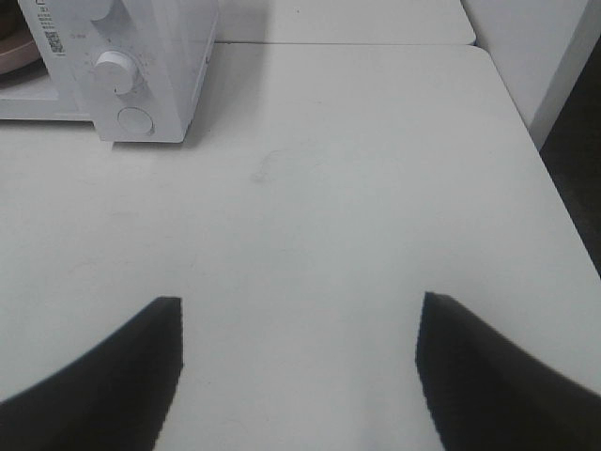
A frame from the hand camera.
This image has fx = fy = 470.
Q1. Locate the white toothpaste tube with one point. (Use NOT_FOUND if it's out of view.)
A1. NOT_FOUND

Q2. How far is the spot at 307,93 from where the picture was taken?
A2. 24.4in

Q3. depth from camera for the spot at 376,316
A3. 15.8in

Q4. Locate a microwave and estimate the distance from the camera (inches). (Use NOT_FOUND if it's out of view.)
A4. 170,56, 18.4in

